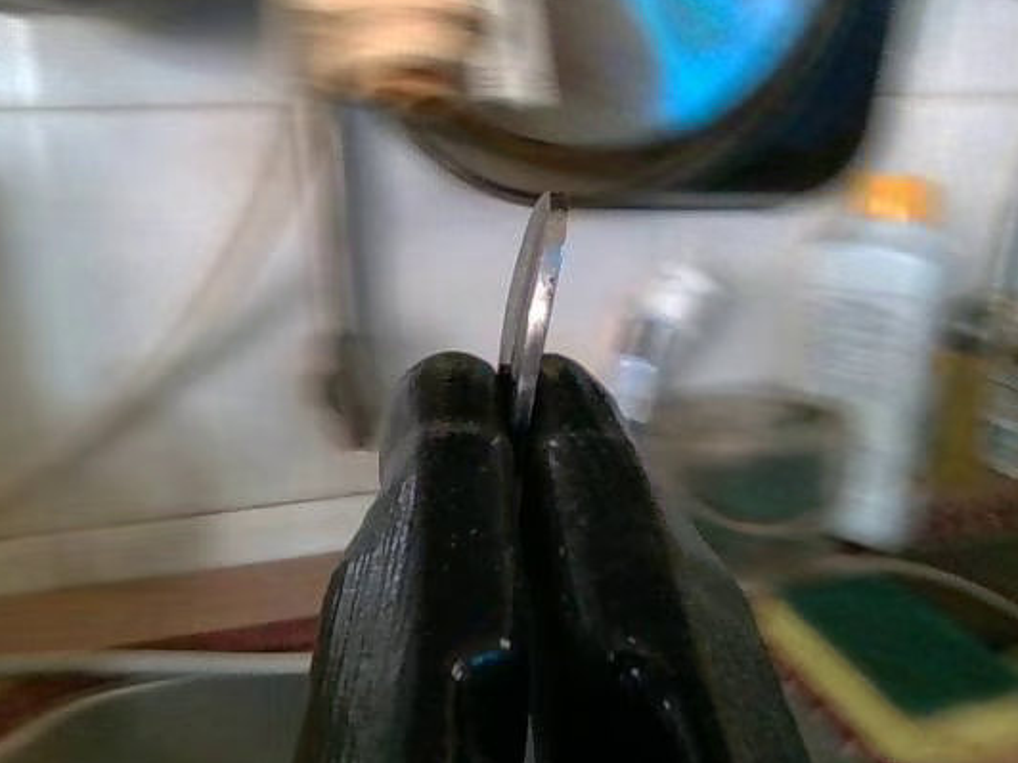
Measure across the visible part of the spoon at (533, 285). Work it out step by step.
Real size ≈ 2.5 cm
Edge pixels: (509, 410), (551, 194)
Size in the image = sqrt((551 - 509)^2 + (410 - 194)^2) = 220 px
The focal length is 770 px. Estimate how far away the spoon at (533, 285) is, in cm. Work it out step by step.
Distance = focal length * real size / size in the image = 770 * 2.5 / 220 = 8.8 cm
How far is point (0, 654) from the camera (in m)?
0.385
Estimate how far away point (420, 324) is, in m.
0.461
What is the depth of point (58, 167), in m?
0.397
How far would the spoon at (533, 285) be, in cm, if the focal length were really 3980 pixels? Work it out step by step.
Distance = focal length * real size / size in the image = 3980 * 2.5 / 220 = 45.2 cm
